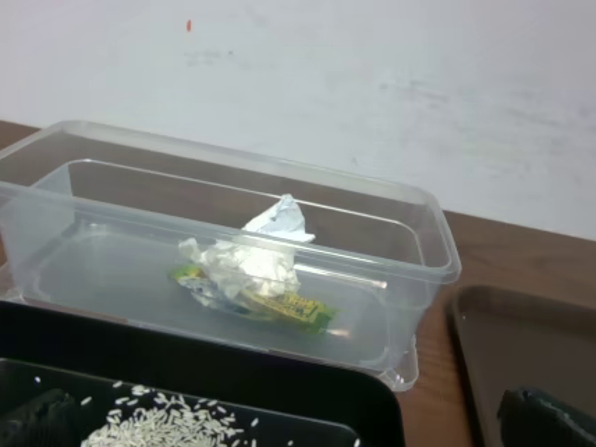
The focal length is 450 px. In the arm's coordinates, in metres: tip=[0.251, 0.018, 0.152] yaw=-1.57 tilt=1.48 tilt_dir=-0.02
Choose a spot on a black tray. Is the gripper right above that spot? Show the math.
Black tray: pixel (0, 343)
Spot straight below the gripper: below the image
Error right in the image ≈ -0.154 m
Error up in the image ≈ 0.146 m
Image right, in the arm's axes = (cos(yaw), sin(yaw)) = (cos(-1.57), sin(-1.57)) = (0.001, -1.000)
Image up, in the arm's axes = (-sin(yaw), cos(yaw)) = (1.000, 0.001)
Move = error right · image right + error up · image up = -0.154 · (0.001, -1.000) + 0.146 · (1.000, 0.001) = (0.146, 0.154) m
Target = tip + move = (0.251, 0.018) + (0.146, 0.154) = (0.397, 0.172) m
Distance to move = √(0.146² + 0.154²) = 0.212 m
Lined up (within 0.02 m)? 0.212 ≥ 0.02, so no
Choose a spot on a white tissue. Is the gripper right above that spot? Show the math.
White tissue: pixel (245, 266)
Spot straight below the gripper: below the image
Error right in the image ≈ -0.010 m
Error up in the image ≈ 0.173 m
Image right, in the arm's axes = (cos(yaw), sin(yaw)) = (cos(-1.57), sin(-1.57)) = (0.001, -1.000)
Image up, in the arm's axes = (-sin(yaw), cos(yaw)) = (1.000, 0.001)
Move = error right · image right + error up · image up = -0.010 · (0.001, -1.000) + 0.173 · (1.000, 0.001) = (0.173, 0.010) m
Target = tip + move = (0.251, 0.018) + (0.173, 0.010) = (0.424, 0.028) m
Distance to move = √(0.173² + 0.010²) = 0.173 m
Lined up (within 0.02 m)? 0.173 ≥ 0.02, so no
